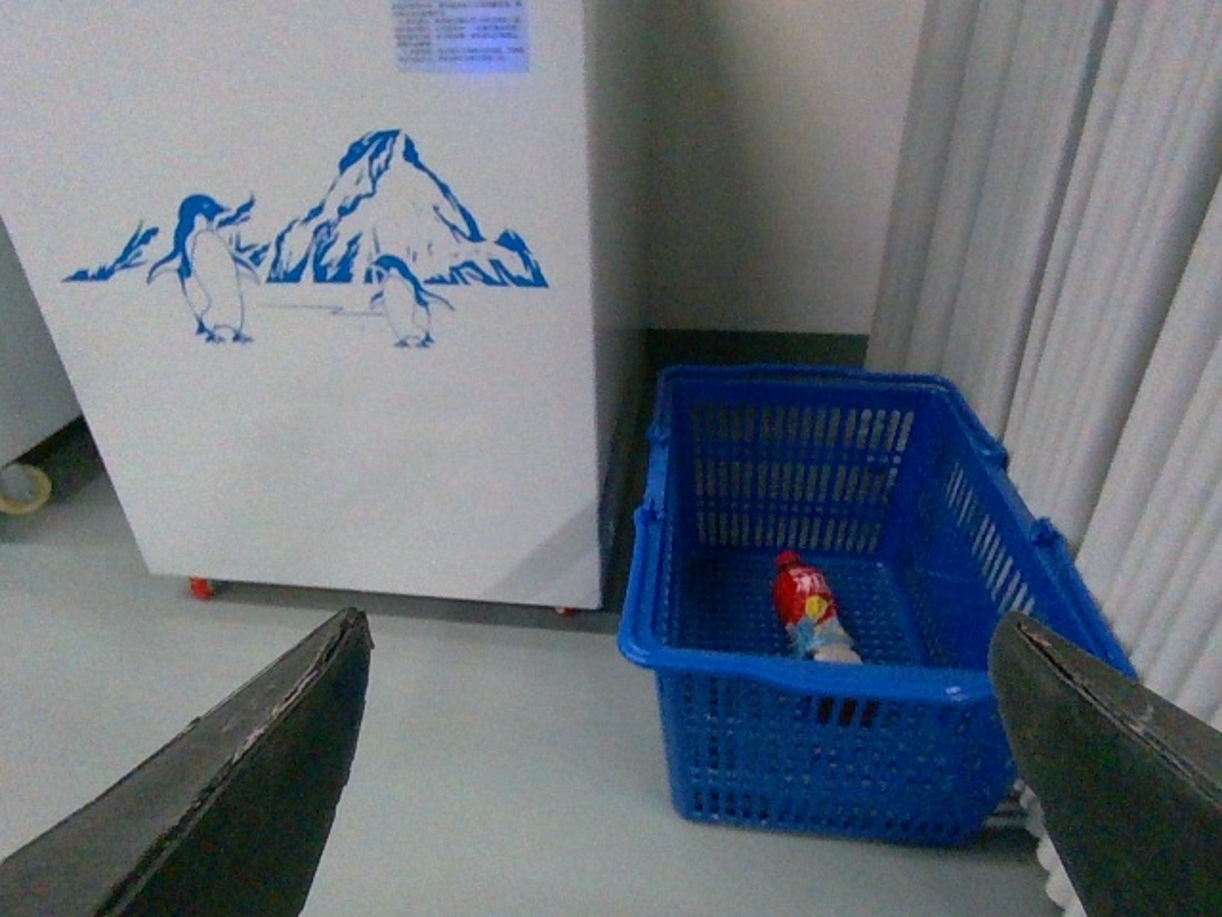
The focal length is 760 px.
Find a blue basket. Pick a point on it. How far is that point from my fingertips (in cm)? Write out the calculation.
Where the fingertips would meet: pixel (671, 638), depth ≈ 10.0 cm
Blue basket: pixel (841, 763), depth ≈ 59.4 cm
Ahead = object depth - fingertip depth = 59.4 - 10.0 = 49.4 cm
Right of the fingertips ≈ 17.2 cm
Down from the fingertips ≈ 20.9 cm
Straight-line distance = √(ahead² + right² + down²) = √(49.4² + 17.2² + 20.9²) = 56.3 cm
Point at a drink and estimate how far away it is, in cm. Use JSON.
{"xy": [810, 608], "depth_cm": 78.0}
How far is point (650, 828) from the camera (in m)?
0.673
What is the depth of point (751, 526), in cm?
92.5
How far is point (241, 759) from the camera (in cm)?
7.2
